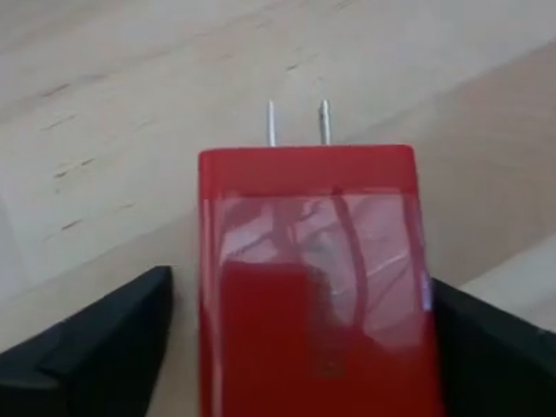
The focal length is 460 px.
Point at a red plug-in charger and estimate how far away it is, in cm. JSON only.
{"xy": [319, 289], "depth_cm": 8.0}
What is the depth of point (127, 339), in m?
0.078
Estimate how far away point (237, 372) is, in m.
0.078
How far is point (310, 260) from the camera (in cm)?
8.2
